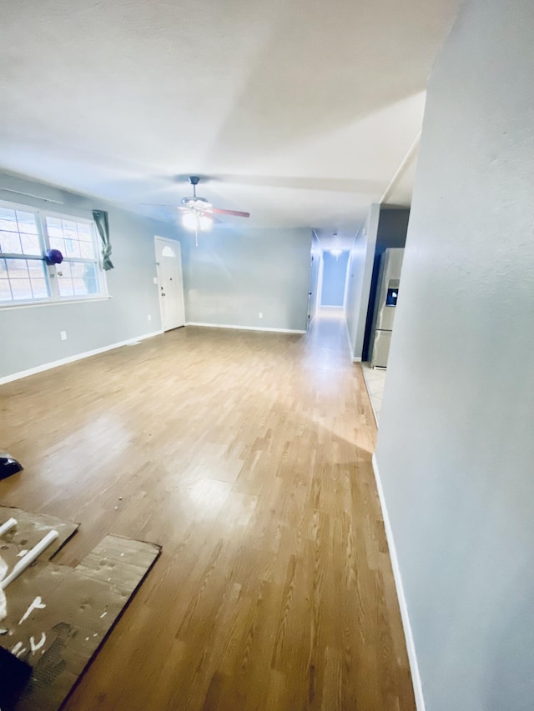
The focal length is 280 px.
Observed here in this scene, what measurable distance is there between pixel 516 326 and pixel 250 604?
4.92 feet

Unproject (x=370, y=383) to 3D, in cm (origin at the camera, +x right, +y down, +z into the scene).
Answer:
(146, 39, 399)

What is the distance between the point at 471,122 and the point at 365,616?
1.98m

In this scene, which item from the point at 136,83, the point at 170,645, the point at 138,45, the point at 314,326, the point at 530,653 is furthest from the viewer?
the point at 314,326

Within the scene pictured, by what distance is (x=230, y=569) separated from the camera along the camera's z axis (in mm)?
1437

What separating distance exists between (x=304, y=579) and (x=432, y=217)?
5.97 feet

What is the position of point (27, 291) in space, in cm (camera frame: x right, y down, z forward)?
(-319, -86, 378)

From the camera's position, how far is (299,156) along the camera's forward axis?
2646 millimetres

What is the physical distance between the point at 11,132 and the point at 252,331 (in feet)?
17.4

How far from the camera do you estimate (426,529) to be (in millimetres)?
1089

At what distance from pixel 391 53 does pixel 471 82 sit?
0.70 meters

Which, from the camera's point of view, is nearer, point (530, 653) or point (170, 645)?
point (530, 653)

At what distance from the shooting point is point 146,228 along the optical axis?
19.1 feet

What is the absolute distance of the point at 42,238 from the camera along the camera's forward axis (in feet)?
12.7

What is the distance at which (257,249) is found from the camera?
688 centimetres

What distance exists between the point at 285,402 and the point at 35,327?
3554mm

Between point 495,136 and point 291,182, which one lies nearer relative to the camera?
point 495,136

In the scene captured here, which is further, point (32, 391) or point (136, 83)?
point (32, 391)

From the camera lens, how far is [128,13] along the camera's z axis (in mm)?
1245

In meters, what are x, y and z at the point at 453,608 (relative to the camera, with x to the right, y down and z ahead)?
(0.55, 0.74, 0.83)

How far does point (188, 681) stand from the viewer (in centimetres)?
104

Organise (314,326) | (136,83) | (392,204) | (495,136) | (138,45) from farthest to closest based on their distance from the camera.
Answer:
(314,326) > (392,204) > (136,83) > (138,45) > (495,136)

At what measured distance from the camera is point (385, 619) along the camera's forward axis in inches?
49.1
